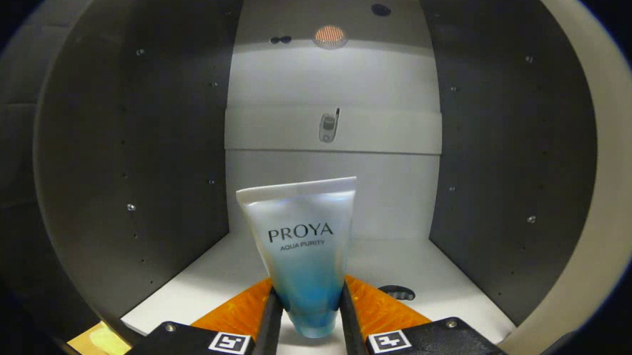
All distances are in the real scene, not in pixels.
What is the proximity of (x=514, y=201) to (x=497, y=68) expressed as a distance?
5.90 inches

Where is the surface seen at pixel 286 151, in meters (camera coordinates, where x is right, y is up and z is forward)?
(-0.041, 0.041, 0.324)

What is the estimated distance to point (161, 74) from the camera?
0.558 ft

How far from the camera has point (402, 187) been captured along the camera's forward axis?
1.064ft

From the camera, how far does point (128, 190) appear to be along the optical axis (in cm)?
14.8

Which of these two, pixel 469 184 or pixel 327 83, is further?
pixel 327 83

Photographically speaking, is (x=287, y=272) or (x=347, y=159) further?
(x=347, y=159)

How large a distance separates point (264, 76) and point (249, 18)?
0.482 feet

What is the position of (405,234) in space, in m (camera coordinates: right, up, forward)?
(0.138, -0.102, 0.337)

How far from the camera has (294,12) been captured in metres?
0.30

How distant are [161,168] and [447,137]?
0.36 metres

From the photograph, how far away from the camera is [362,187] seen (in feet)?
1.07

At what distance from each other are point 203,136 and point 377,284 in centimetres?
28.8

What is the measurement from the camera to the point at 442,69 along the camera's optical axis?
28.2cm

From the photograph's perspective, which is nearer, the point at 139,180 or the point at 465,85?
the point at 139,180

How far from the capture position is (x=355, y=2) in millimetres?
294

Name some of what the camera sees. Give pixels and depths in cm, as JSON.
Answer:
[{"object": "white-to-blue cosmetic tube", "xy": [303, 246], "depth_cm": 9.4}, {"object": "white cabinet floor", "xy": [415, 271], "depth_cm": 24.5}, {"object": "pale back panel", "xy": [333, 88], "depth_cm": 31.2}, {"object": "open cabinet", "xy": [151, 146], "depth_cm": 17.5}, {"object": "small metal fitting", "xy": [328, 126], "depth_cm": 31.7}]

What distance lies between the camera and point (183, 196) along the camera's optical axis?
0.760 feet
